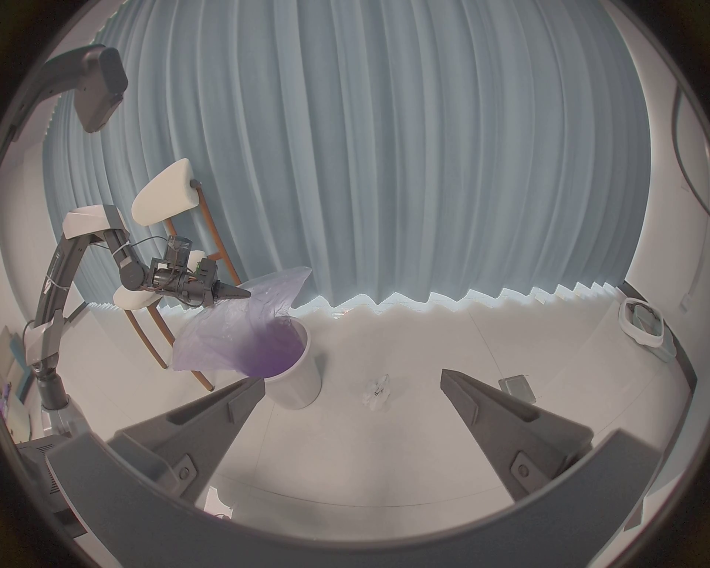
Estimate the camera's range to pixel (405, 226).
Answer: 70.3 cm
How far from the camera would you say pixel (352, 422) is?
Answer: 49.3 cm
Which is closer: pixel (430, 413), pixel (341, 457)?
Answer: pixel (341, 457)
